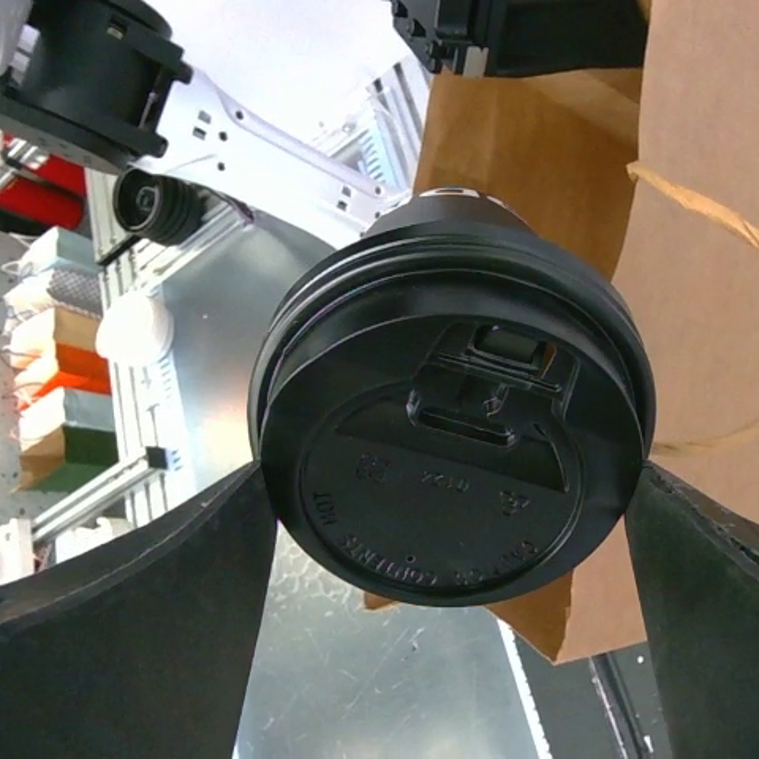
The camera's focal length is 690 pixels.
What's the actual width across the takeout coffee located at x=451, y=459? Just about 8.1 centimetres.
